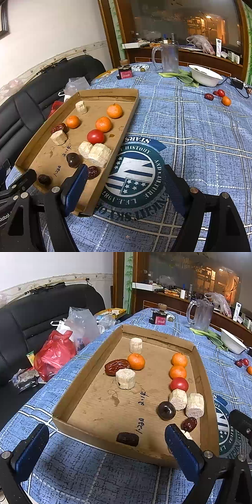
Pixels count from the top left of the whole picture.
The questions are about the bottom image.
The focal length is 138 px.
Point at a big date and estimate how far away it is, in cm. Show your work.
Pixel: (116, 367)
Opposite edges: (105, 372), (127, 360)
Span in the image = √((127 − 105)² + (372 − 360)²) = 25 px
Real span ≈ 4.4 cm
Distance = focal length × real span ÷ span in the image = 138 × 4.4 ÷ 25 = 24.3 cm
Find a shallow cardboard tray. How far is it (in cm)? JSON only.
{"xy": [85, 377], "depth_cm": 21.3}
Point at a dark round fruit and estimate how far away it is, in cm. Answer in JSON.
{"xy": [166, 410], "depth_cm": 17.4}
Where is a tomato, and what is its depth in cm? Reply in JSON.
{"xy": [179, 384], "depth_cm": 20.1}
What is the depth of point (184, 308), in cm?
86.5
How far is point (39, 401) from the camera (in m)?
0.201
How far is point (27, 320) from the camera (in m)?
0.771
